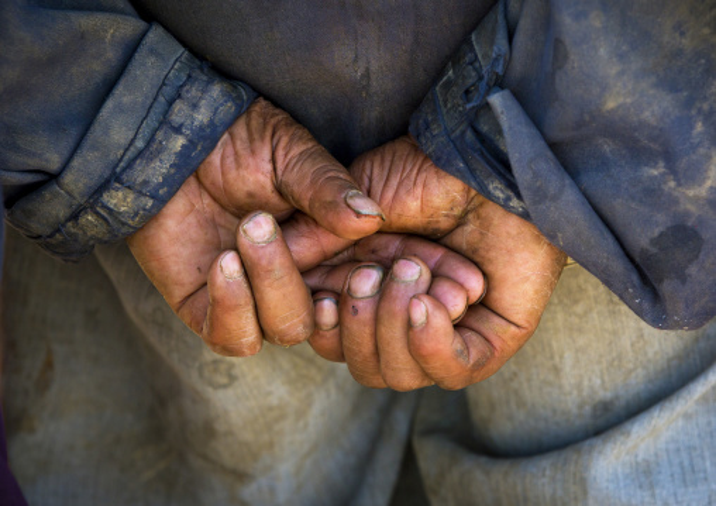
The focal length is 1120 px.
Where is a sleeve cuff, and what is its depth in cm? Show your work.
Position in the image: (134, 150)
Edge pixels: (44, 248), (207, 68)
Span in the image = √((207 - 44)² + (248 - 68)²) = 243 px
True span ≈ 12.0 cm
Depth = focal length × true span / span in the image = 1120 × 12.0 / 243 = 55.3 cm
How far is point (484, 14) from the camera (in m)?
0.553
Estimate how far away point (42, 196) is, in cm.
55.0
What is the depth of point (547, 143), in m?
0.520
